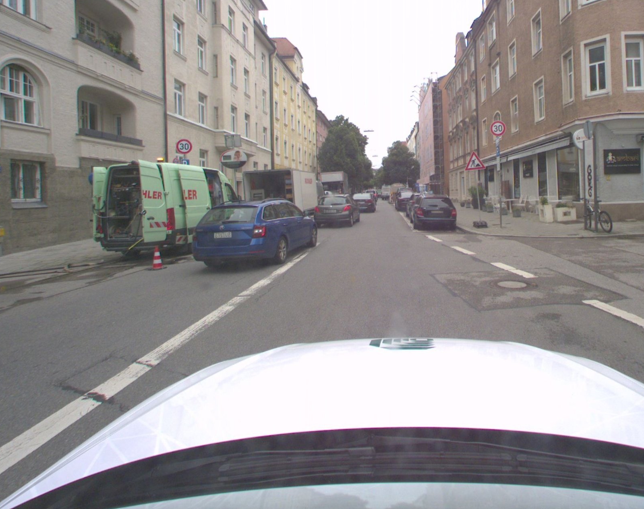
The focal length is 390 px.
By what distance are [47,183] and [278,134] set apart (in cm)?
3009

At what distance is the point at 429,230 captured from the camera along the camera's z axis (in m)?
15.0

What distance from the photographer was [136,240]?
37.3 ft

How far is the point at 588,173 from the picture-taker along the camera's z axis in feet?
36.3

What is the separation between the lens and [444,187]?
4818cm

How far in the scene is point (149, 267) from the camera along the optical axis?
10171 mm

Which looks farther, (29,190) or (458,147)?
(458,147)

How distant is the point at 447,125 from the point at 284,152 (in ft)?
68.2

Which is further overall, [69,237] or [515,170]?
[515,170]

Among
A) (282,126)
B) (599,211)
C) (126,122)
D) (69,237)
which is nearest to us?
(599,211)

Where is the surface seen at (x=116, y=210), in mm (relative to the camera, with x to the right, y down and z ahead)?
(-5300, -1264, 11579)

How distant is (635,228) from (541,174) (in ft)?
26.4

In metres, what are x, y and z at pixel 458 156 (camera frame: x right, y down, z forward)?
(14.29, -9.96, 37.84)

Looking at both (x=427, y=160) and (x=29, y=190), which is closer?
(x=29, y=190)

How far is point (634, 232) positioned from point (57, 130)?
19.4 metres

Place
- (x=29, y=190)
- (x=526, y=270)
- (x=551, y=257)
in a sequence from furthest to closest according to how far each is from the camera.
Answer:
1. (x=29, y=190)
2. (x=551, y=257)
3. (x=526, y=270)

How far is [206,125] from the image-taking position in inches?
1040

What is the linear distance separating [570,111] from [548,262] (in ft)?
32.2

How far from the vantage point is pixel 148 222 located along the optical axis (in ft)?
34.2

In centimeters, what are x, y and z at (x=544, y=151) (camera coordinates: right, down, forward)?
(1143, -510, 1788)

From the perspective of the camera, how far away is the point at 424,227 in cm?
1613

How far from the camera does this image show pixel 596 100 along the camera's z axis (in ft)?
39.8

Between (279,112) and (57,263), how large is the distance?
34485 millimetres
